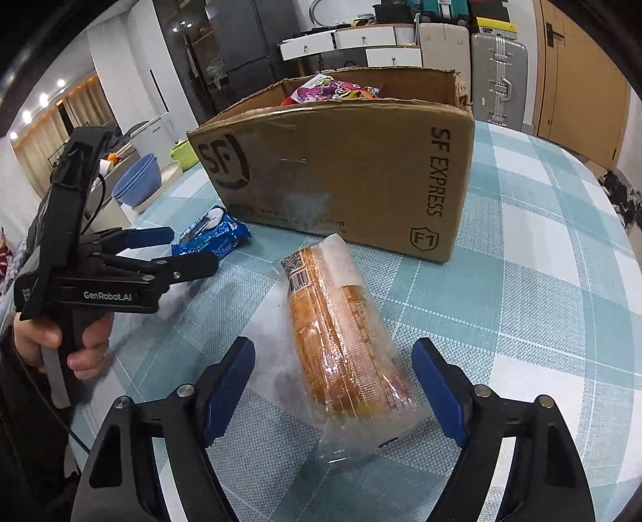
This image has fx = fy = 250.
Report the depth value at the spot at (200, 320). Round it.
16 centimetres
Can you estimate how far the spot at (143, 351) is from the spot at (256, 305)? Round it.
11 centimetres
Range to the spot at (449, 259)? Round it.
15 centimetres
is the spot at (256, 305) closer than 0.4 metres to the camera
Yes
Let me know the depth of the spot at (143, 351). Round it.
15 centimetres
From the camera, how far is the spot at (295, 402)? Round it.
12 centimetres
